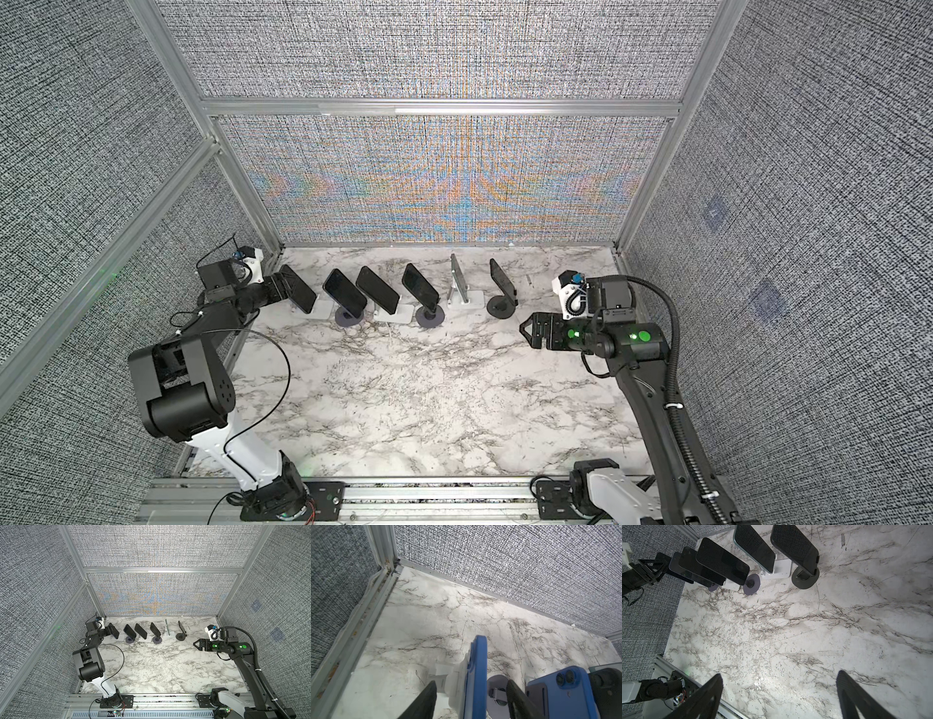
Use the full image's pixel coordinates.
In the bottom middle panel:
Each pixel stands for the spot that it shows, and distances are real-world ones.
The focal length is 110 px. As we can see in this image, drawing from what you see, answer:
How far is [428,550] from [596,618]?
2.703 feet

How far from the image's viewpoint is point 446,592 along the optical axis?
30.6cm

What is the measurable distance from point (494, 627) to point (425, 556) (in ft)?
0.932

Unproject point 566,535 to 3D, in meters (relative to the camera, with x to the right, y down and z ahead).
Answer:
(0.243, -0.215, 0.278)

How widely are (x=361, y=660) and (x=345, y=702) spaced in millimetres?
54

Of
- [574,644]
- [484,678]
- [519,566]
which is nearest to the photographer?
[484,678]

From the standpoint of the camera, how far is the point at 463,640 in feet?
0.872

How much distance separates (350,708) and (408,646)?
0.342 ft

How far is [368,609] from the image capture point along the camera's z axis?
0.242m

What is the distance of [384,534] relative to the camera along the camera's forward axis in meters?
0.255

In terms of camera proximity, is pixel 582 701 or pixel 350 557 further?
pixel 350 557

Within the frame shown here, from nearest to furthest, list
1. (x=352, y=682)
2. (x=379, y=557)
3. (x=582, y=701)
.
(x=582, y=701) < (x=352, y=682) < (x=379, y=557)

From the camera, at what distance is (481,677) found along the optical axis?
6.7 centimetres

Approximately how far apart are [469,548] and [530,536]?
0.524ft

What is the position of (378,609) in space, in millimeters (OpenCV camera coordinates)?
(-191, -28, 225)

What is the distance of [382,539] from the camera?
26.0 cm

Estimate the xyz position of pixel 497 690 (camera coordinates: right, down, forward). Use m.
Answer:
(0.055, 0.129, 0.229)

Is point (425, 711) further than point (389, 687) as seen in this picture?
No

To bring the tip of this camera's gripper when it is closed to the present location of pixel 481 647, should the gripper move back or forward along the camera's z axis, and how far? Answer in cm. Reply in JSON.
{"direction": "back", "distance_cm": 1.8}

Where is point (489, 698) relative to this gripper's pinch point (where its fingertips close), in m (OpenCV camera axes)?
(0.041, 0.096, 0.138)

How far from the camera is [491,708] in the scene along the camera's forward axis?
0.739 feet

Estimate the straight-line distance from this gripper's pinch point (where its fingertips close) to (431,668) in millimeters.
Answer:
145

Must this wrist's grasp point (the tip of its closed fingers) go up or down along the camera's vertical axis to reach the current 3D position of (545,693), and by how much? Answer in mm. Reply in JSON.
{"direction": "down", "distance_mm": 50}

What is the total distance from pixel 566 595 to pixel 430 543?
0.525m

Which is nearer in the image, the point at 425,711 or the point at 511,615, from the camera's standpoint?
the point at 425,711

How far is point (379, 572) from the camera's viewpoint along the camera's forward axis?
11.79 inches

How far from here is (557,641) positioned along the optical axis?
1.406ft
